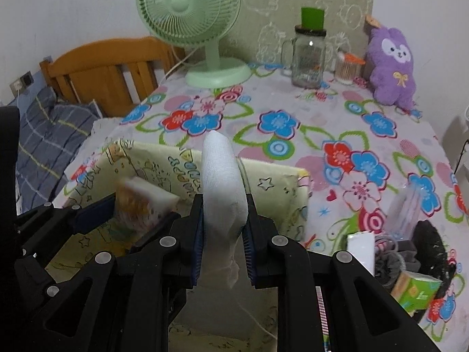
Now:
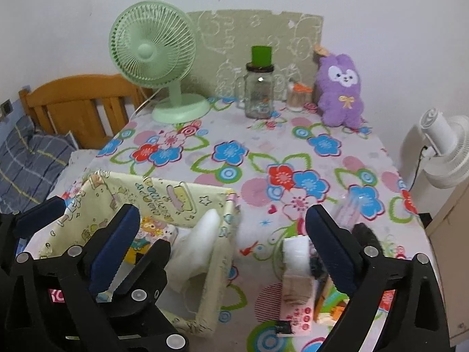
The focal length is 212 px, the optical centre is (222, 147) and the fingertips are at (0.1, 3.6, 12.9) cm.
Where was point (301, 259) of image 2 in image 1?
[368, 262]
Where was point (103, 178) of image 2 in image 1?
[125, 150]
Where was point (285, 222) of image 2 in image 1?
[346, 212]
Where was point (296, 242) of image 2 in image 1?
[362, 240]
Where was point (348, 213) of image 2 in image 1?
[412, 206]
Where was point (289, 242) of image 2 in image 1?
[355, 240]
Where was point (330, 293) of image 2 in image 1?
[399, 304]
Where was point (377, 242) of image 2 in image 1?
[442, 244]
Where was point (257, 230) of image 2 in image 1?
[315, 221]
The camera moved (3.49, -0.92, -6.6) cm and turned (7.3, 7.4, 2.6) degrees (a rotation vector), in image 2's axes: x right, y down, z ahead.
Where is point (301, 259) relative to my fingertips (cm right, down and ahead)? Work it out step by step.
Same point in image 1: (368, 262)
Lens distortion: too large to triangulate
Depth by eye ≈ 22.0 cm
Right of the camera ≈ 9.8 cm
Down from the camera ≈ 13.8 cm
Offset = (right, down, depth) - fingertips = (9.8, 13.8, 22.0) - (0.1, 3.6, 12.9) = (9.7, 10.2, 9.1) cm
Would the fingertips close on that exact spot? no
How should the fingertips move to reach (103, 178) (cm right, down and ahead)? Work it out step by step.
Same point in image 1: (125, 150)
Lens distortion: too large to triangulate
Depth by eye ≈ 26.2 cm
Right of the camera ≈ -16.6 cm
Down from the camera ≈ 4.4 cm
Offset = (right, down, depth) - fingertips = (-16.6, 4.4, 26.2) - (0.1, 3.6, 12.9) = (-16.7, 0.8, 13.3) cm
Would the fingertips close on that exact spot? no
